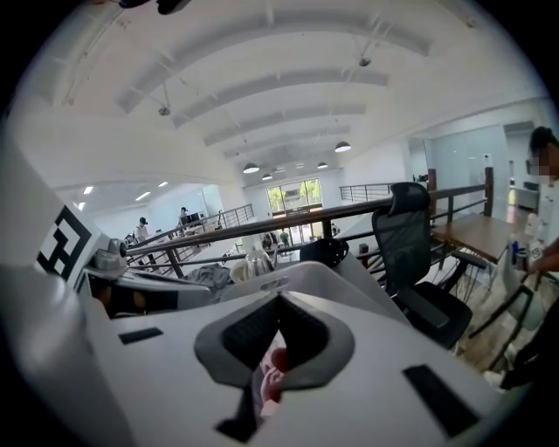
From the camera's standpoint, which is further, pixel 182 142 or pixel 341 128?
pixel 341 128

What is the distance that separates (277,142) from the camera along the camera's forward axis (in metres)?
4.632

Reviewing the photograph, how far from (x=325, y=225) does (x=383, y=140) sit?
172.16 inches

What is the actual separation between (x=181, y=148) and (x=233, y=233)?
12.302 feet

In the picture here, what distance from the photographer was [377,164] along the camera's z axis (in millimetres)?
3677

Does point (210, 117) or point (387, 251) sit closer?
point (387, 251)

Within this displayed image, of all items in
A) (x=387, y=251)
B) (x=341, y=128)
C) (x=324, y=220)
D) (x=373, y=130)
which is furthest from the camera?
(x=341, y=128)

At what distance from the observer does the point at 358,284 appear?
0.481 meters

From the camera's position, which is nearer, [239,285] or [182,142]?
[239,285]

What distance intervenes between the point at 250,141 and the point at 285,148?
1.618 metres

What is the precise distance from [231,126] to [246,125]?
0.490 meters

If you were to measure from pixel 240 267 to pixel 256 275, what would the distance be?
0.262 ft

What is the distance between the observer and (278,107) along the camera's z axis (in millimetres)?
2964

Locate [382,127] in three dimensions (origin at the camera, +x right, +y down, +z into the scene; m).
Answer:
(2.954, -2.859, 2.782)

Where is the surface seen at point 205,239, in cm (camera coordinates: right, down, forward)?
(-57.2, 11.1, 91.1)

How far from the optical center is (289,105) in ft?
9.575

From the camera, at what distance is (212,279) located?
632mm

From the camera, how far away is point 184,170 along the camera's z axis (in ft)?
9.828

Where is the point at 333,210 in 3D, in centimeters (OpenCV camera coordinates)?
(33.1, -9.1, 81.0)

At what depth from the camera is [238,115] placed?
9.589 feet

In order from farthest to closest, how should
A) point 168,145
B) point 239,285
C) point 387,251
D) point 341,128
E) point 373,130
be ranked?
point 341,128 → point 373,130 → point 168,145 → point 387,251 → point 239,285

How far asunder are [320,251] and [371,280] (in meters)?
0.310

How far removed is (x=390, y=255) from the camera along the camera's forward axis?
22.60 inches
